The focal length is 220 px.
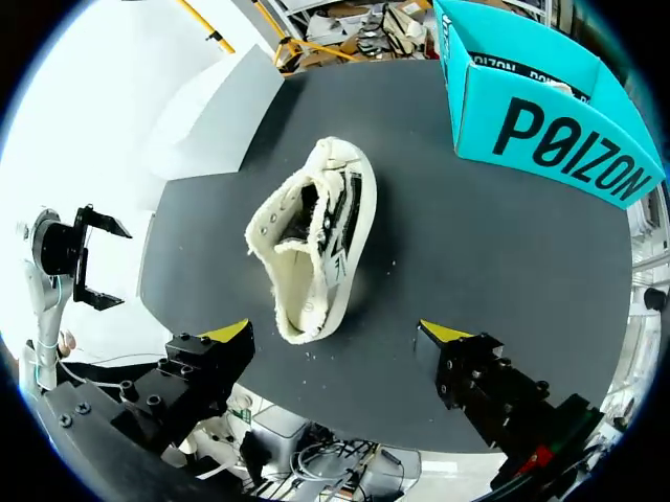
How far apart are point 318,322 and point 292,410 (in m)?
0.17

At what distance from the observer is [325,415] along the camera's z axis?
9.54 inches

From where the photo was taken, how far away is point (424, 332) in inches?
3.87

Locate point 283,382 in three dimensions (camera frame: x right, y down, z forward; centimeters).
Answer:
(-7.7, 19.5, 27.3)

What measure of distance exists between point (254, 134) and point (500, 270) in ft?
1.65

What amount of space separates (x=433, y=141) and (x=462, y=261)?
175 mm

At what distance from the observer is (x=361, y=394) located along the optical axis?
23.5 cm

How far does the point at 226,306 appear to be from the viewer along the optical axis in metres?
0.34

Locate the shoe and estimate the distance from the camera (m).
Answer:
(313, 240), 0.186 m

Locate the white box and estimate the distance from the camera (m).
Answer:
[214, 110], 0.295 m

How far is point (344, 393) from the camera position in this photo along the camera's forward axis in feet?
0.79

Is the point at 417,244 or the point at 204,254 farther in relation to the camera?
the point at 204,254

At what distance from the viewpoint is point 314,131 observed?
13.76 inches

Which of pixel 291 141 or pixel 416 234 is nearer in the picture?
pixel 416 234

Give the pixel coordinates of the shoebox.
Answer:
(545, 117)

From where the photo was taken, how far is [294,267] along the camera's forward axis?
255 millimetres

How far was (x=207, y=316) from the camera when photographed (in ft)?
1.14

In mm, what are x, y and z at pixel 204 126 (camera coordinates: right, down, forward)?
(-229, -214, 292)

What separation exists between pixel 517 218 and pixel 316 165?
0.852 ft

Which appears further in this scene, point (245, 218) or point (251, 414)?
point (251, 414)
